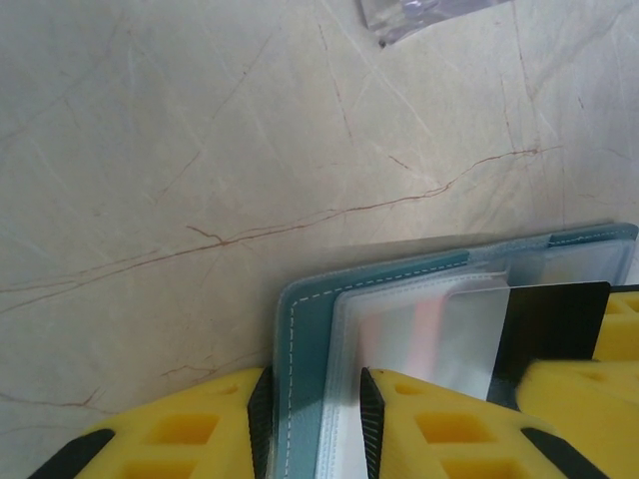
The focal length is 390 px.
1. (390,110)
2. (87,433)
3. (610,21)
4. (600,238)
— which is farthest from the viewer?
(600,238)

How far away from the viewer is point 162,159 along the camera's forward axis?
0.218 feet

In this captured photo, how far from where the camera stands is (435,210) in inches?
4.05

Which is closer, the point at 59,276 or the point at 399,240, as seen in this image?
the point at 59,276

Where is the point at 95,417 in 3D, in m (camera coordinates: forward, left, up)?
(0.075, 0.042, -0.034)

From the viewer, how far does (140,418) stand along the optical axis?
65 millimetres

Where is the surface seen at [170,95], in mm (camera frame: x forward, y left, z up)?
(64, 24, 24)

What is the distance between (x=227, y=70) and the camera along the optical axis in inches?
2.64

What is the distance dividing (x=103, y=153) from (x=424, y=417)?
7.0cm

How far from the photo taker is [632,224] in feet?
0.538

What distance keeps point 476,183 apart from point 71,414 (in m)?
0.108

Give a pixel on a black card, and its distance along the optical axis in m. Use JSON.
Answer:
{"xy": [549, 329], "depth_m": 0.115}

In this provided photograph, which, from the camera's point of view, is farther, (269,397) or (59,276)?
(269,397)

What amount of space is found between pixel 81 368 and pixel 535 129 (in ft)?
0.419

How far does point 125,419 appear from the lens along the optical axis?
0.213 feet

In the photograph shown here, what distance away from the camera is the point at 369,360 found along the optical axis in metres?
0.097

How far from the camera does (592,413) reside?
92 millimetres
